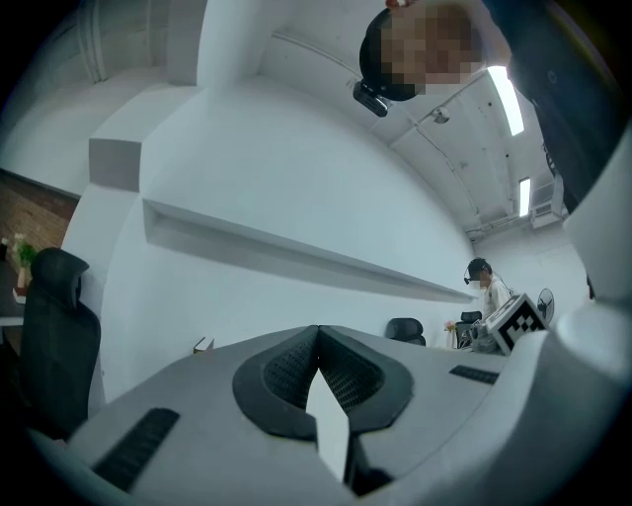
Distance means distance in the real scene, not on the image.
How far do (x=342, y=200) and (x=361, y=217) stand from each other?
0.570ft

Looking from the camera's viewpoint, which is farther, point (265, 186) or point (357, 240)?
point (357, 240)

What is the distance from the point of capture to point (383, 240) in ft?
3.214

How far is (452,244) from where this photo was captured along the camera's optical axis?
74.26 inches

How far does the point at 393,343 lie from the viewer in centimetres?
7.7

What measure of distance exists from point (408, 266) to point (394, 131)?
1.569 metres

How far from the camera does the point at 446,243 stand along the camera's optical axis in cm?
171.1

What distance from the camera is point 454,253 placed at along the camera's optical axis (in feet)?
6.085

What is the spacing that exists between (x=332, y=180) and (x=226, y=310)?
93.0 cm

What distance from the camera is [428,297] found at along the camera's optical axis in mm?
1413

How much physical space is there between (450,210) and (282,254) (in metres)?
3.352

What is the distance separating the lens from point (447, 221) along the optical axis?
6.584ft

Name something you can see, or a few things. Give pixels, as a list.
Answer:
- person (489, 291)

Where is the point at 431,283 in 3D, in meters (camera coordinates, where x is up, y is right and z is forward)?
(-0.305, 1.122, 1.241)

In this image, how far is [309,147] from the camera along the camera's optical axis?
872 mm

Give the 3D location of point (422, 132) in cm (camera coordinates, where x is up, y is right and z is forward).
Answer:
(139.3, 122.7, 123.9)

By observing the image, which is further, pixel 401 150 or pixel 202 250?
pixel 401 150

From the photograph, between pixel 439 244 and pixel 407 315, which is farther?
pixel 439 244
